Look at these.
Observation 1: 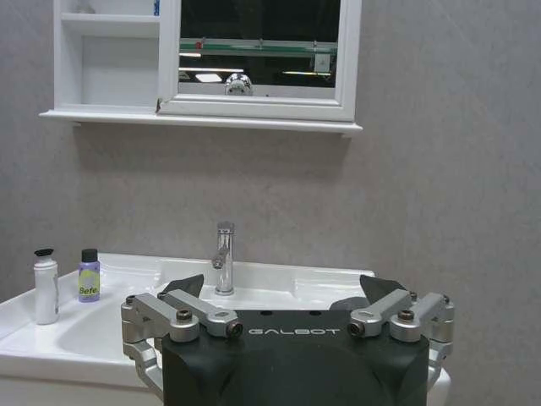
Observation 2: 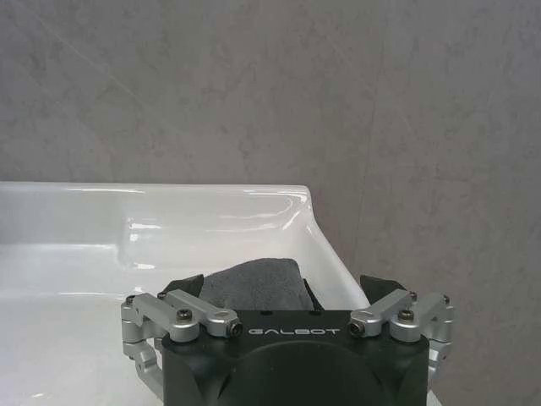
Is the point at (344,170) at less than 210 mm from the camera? Nope
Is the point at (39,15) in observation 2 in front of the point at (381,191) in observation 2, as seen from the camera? Yep
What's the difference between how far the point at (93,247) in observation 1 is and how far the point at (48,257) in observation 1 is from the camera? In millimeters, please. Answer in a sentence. The point at (93,247) in observation 1 is farther from the camera than the point at (48,257) in observation 1 by 311 mm.
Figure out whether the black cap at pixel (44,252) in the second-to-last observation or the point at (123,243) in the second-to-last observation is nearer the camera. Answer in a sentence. When the point at (123,243) in the second-to-last observation and the black cap at pixel (44,252) in the second-to-last observation are compared by distance to the camera, the closer is the black cap at pixel (44,252) in the second-to-last observation.
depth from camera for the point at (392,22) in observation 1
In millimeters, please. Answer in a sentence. The point at (392,22) in observation 1 appears at a camera distance of 867 mm.
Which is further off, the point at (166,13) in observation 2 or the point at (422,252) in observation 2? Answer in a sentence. Between the point at (166,13) in observation 2 and the point at (422,252) in observation 2, the object deeper in the scene is the point at (422,252) in observation 2.
